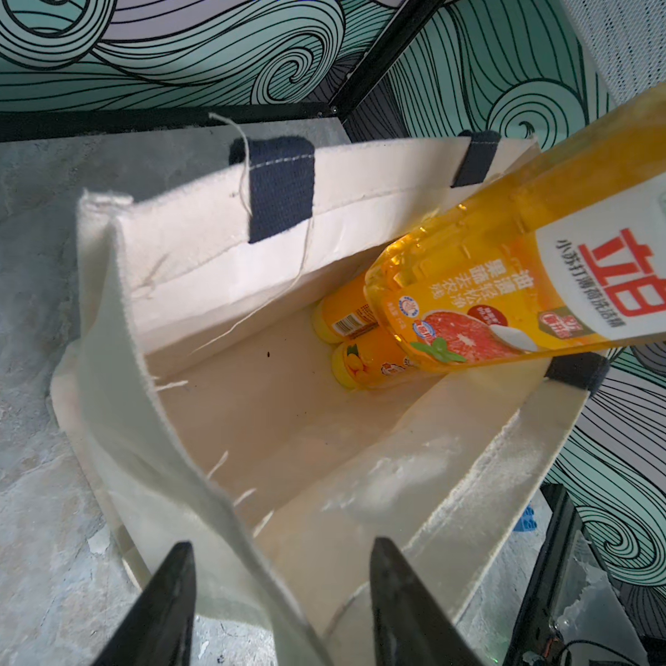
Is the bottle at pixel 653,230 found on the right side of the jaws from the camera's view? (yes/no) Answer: Yes
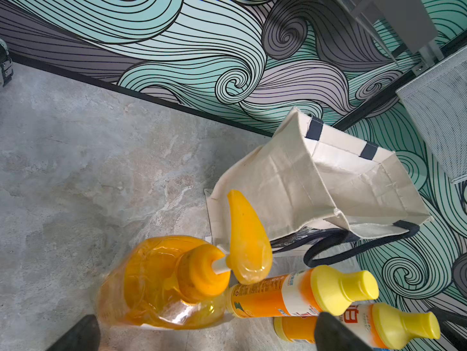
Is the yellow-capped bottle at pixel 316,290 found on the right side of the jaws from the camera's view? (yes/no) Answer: Yes
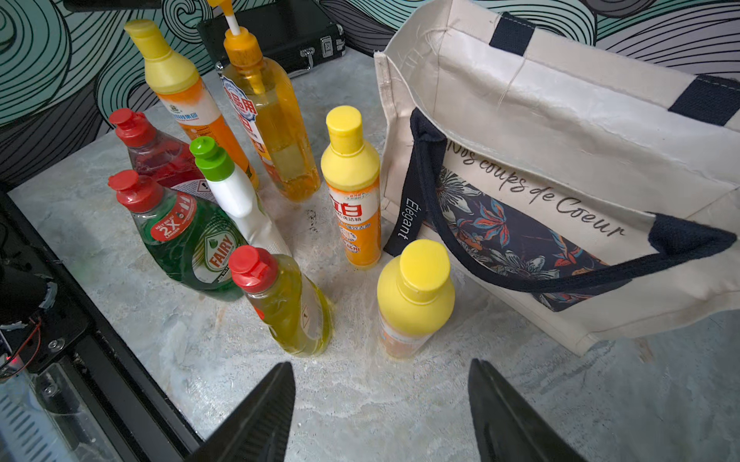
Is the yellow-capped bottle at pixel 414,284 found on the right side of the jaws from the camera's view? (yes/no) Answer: Yes
